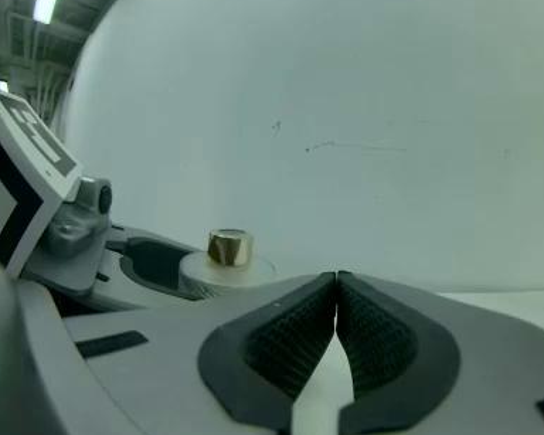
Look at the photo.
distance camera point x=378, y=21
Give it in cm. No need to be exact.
19 cm from the camera.

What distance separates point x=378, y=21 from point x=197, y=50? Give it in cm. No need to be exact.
Around 42 cm.

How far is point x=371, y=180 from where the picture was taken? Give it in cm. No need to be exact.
I'd say 24 cm.

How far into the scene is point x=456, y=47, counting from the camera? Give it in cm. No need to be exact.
It's about 14 cm away.

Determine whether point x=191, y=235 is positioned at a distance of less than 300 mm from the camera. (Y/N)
N

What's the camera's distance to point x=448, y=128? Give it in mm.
175 mm from the camera.

